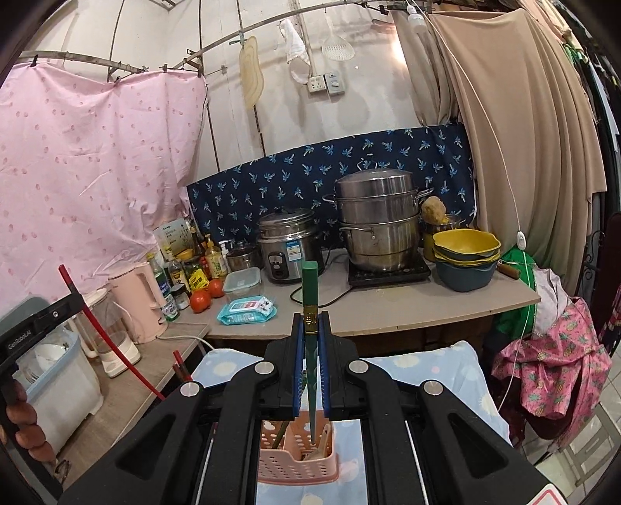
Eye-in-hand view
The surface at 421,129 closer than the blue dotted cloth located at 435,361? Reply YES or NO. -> NO.
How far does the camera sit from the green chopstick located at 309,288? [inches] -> 4.1 in.
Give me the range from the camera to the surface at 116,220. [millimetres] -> 709 mm.
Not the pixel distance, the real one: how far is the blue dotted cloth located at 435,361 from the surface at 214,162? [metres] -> 1.349 m.
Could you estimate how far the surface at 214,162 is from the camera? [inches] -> 46.9 in.
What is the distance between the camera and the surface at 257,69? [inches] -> 29.2 in.
